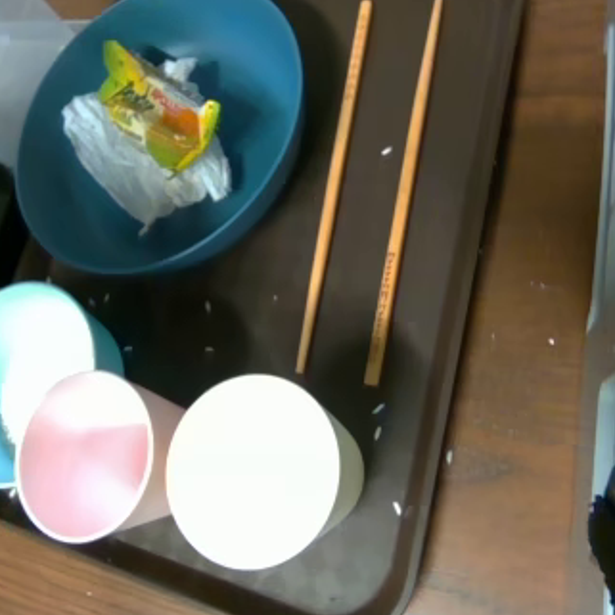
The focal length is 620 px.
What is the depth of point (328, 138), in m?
0.38
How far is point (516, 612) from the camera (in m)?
0.28
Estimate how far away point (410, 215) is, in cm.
34.3
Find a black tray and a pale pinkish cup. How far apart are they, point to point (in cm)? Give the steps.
Black tray: at (330, 596), depth ≈ 30.5 cm
Pale pinkish cup: at (100, 432), depth ≈ 29.4 cm
Difference across the image ≈ 13.8 cm
Depth difference = 30.5 − 29.4 = 1.1 cm
Total distance = √(difference across the image² + depth difference²) = √(13.8² + 1.1²) = 13.8 cm
